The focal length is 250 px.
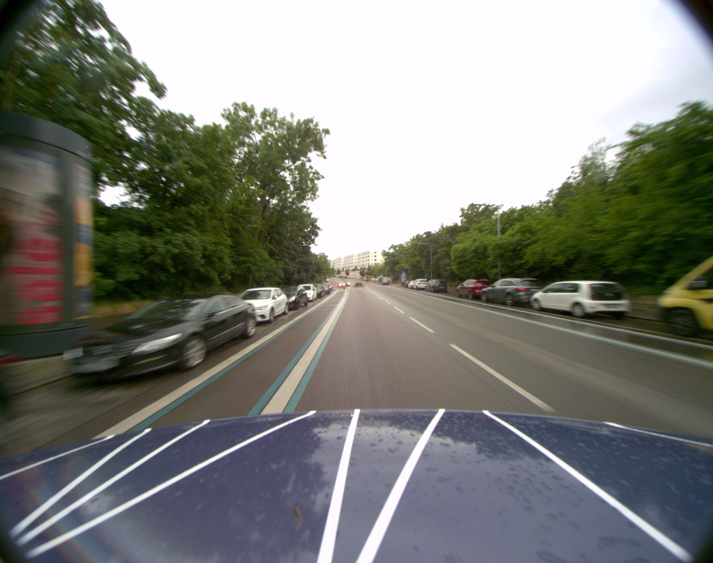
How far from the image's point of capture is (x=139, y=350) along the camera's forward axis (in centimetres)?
413

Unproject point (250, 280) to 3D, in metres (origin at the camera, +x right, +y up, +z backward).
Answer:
(-11.72, 0.43, -27.29)

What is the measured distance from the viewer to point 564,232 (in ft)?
42.2

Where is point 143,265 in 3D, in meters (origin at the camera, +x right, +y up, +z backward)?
(-12.16, 1.06, -14.18)

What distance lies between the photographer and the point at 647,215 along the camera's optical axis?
10.3 meters

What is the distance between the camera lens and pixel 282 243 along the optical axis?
36026 mm

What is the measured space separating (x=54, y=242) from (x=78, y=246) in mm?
458

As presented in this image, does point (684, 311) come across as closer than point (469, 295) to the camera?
Yes

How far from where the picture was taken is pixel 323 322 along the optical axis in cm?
1061

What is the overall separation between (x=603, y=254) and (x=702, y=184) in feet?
15.5

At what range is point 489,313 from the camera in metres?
12.5

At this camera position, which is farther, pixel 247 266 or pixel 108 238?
pixel 247 266

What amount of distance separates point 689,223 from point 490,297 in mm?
8886

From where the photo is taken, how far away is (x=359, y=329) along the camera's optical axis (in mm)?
8694

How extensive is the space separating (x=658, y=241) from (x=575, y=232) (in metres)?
3.68

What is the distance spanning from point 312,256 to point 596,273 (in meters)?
40.3

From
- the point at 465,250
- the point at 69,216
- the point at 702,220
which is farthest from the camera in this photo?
the point at 465,250

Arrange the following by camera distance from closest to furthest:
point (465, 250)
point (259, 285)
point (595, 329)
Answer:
point (595, 329), point (465, 250), point (259, 285)

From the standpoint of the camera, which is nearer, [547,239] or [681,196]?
[681,196]

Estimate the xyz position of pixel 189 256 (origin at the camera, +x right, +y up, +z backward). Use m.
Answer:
(-8.88, 1.46, -13.20)

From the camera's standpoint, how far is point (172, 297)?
15.5m

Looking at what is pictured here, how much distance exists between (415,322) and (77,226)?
9.87 m

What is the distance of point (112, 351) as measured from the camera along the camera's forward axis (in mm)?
3935
